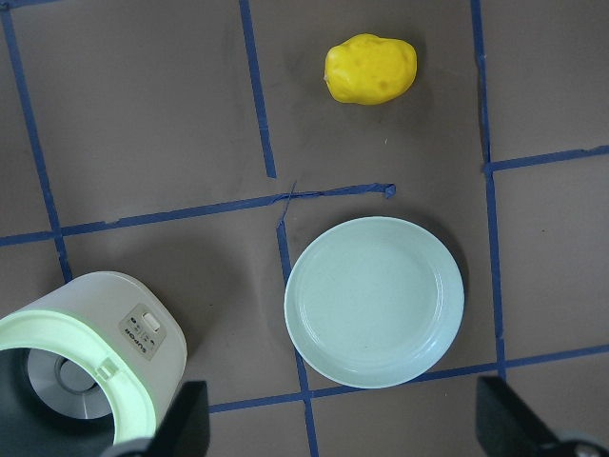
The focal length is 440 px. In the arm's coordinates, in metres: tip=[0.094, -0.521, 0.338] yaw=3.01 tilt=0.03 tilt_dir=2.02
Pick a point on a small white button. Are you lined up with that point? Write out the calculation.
Small white button: pixel (150, 321)
Spot straight below the gripper: (313, 247)
Gap right in the image ≈ -0.159 m
Gap up in the image ≈ -0.060 m
Image right, in the arm's axes = (cos(yaw), sin(yaw)) = (cos(3.01), sin(3.01)) = (-0.991, 0.131)
Image up, in the arm's axes = (-sin(yaw), cos(yaw)) = (-0.131, -0.991)
Move = gap right * image right + gap up * image up = -0.159 * (-0.991, 0.131) + (-0.060) * (-0.131, -0.991) = (0.165, 0.039) m
Target = tip + move = (0.094, -0.521) + (0.165, 0.039) = (0.259, -0.482) m
Length of the move = sqrt(0.165^2 + 0.039^2) = 0.170 m
Lined up (within 0.02 m)? 0.170 >= 0.02, so no
